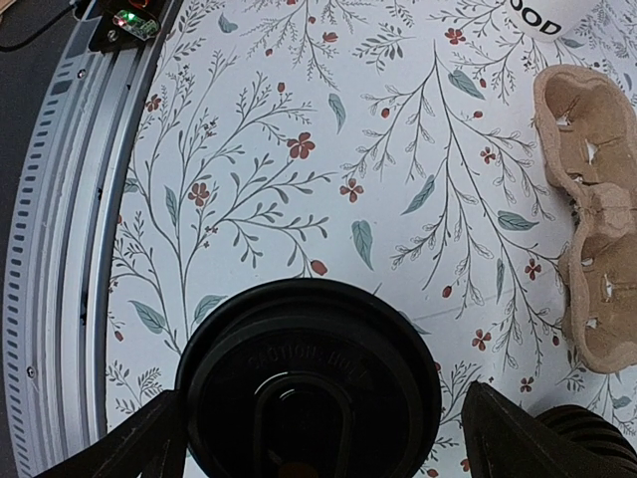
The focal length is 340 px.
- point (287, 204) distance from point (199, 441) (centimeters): 15.6
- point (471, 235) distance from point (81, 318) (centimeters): 29.5
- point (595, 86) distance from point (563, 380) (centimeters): 22.3
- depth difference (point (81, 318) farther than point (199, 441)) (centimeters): 12.3
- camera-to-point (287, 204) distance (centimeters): 21.9
